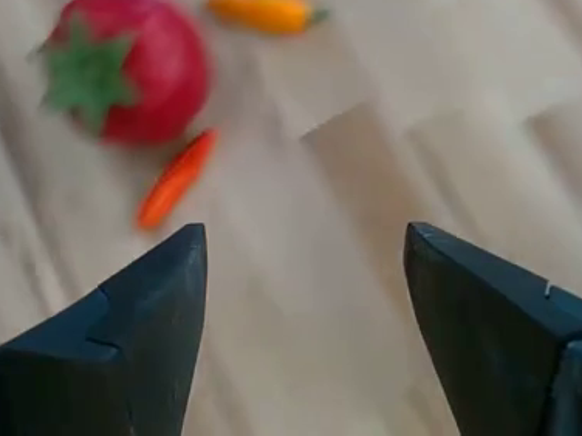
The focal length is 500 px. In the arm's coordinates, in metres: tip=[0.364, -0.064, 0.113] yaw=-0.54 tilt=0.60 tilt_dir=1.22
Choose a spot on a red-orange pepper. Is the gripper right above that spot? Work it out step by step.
Red-orange pepper: at (175, 181)
Spot straight below the gripper: (325, 260)
Error right in the picture ≈ -0.067 m
Error up in the picture ≈ 0.034 m
Picture right, in the arm's axes = (cos(yaw), sin(yaw)) = (cos(-0.54), sin(-0.54)) = (0.858, -0.514)
Picture up, in the arm's axes = (-sin(yaw), cos(yaw)) = (0.514, 0.858)
Move = error right * picture right + error up * picture up = -0.067 * (0.858, -0.514) + 0.034 * (0.514, 0.858) = (-0.040, 0.064) m
Goal = tip + move = (0.364, -0.064) + (-0.040, 0.064) = (0.324, 0.000) m
Distance to move = sqrt((-0.040)^2 + 0.064^2) = 0.075 m
Lined up (within 0.02 m)? 0.075 >= 0.02, so no
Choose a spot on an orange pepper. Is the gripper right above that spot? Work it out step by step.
Orange pepper: at (259, 11)
Spot straight below the gripper: (325, 260)
Error right in the picture ≈ -0.029 m
Error up in the picture ≈ 0.116 m
Picture right, in the arm's axes = (cos(yaw), sin(yaw)) = (cos(-0.54), sin(-0.54)) = (0.858, -0.514)
Picture up, in the arm's axes = (-sin(yaw), cos(yaw)) = (0.514, 0.858)
Move = error right * picture right + error up * picture up = -0.029 * (0.858, -0.514) + 0.116 * (0.514, 0.858) = (0.035, 0.114) m
Goal = tip + move = (0.364, -0.064) + (0.035, 0.114) = (0.399, 0.050) m
Distance to move = sqrt(0.035^2 + 0.114^2) = 0.119 m
Lined up (within 0.02 m)? 0.119 >= 0.02, so no
